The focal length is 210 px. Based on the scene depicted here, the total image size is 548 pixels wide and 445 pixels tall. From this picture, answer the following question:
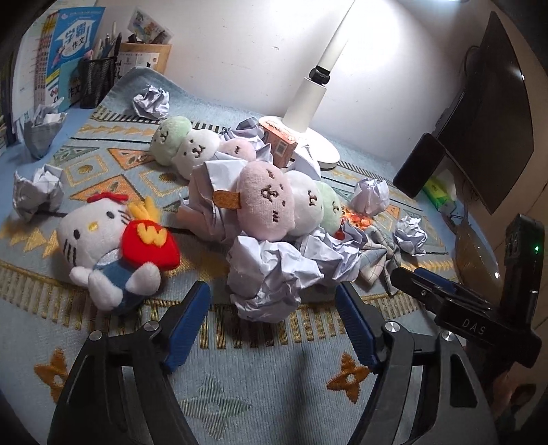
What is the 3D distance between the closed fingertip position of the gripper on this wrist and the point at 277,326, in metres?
0.032

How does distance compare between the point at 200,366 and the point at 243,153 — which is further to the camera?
the point at 243,153

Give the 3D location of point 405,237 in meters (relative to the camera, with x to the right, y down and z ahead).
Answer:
(0.180, 0.013, 0.243)

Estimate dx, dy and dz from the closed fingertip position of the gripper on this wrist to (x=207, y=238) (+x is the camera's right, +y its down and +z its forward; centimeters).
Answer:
(-4.5, -2.7, 1.4)

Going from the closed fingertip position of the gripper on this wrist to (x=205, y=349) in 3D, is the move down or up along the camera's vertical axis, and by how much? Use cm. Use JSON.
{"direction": "down", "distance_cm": 3.6}

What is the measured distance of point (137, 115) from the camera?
0.237 m

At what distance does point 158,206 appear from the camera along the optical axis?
0.516ft

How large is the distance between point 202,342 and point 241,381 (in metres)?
0.033

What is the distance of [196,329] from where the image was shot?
8.5 cm

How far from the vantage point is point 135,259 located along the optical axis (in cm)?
9.1

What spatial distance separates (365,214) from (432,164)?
1.011 ft

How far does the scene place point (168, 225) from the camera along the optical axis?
0.150 metres

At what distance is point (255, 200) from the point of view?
12.0cm

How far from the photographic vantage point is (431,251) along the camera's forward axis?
0.990 feet

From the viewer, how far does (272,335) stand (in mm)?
125

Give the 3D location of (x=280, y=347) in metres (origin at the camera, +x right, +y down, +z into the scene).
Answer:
(0.006, 0.077, 0.121)

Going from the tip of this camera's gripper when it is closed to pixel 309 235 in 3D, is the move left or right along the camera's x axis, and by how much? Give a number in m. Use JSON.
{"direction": "right", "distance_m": 0.028}

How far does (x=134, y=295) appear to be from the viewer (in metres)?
0.086

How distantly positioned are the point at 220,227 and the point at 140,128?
0.720 feet

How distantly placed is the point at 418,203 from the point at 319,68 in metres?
0.395

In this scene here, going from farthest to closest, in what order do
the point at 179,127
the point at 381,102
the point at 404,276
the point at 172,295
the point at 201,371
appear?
the point at 381,102
the point at 179,127
the point at 404,276
the point at 172,295
the point at 201,371

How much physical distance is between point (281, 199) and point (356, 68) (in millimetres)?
404

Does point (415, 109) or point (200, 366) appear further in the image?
point (415, 109)

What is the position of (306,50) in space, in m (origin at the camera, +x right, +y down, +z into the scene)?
(0.065, -0.334, 0.287)

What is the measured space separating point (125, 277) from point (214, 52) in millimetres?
386

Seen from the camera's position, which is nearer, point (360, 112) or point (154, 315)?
point (154, 315)

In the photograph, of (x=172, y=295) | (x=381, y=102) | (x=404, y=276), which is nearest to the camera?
(x=172, y=295)
